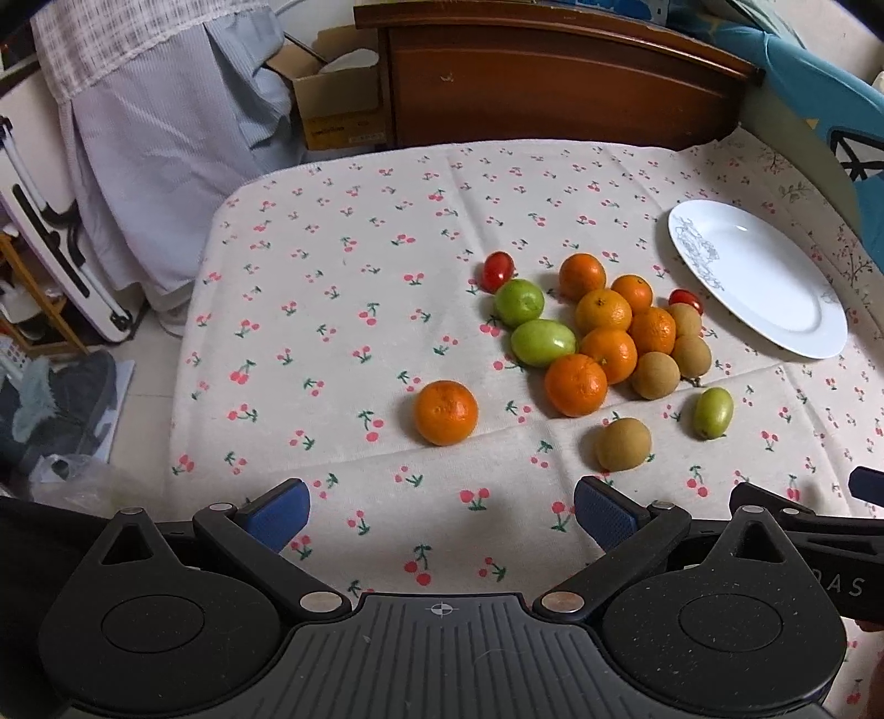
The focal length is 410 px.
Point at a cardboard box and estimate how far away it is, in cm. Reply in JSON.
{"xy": [337, 105], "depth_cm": 48.4}
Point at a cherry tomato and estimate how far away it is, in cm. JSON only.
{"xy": [496, 270], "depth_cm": 25.6}
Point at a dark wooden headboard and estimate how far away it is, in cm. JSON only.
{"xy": [552, 83], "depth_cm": 36.6}
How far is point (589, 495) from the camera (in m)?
0.12
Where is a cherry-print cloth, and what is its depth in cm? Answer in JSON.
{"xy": [343, 310], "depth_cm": 25.7}
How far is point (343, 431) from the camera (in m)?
0.21
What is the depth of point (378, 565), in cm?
17.1
